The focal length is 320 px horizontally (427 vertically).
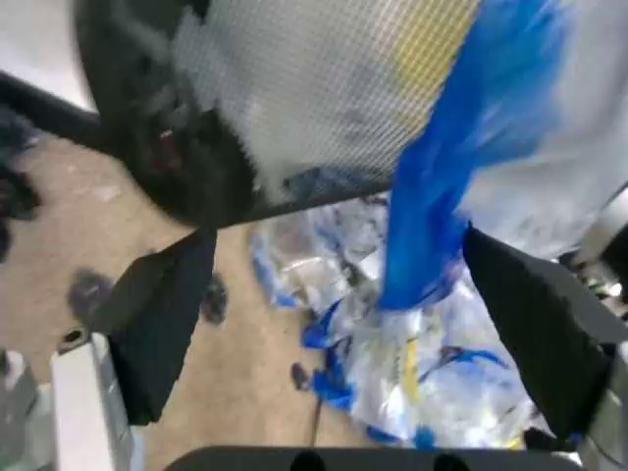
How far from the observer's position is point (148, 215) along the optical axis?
0.544m

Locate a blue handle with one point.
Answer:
[442,196]

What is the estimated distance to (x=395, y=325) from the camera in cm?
83.7

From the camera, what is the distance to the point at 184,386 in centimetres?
47.6

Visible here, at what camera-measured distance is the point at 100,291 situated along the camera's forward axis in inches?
16.71

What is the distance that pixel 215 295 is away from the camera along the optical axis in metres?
0.595
